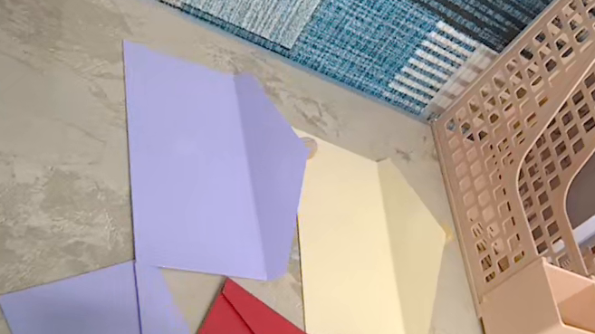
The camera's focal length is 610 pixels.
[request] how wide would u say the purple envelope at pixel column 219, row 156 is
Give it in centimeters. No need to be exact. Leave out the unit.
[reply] 15
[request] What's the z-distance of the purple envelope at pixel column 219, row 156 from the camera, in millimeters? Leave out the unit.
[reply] 537
